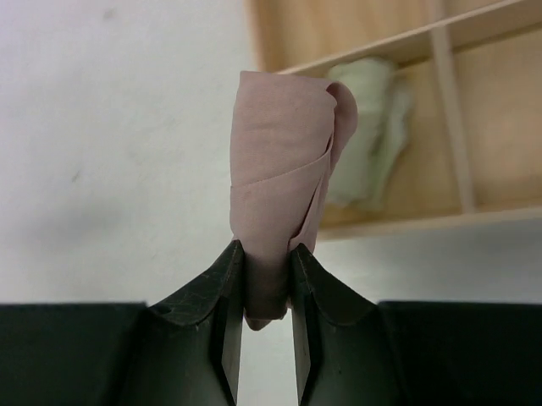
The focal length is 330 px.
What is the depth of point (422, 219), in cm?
21.0
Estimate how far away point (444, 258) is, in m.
0.232
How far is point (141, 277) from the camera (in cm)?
34.2
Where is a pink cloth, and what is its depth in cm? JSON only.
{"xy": [294, 122], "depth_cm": 12.4}
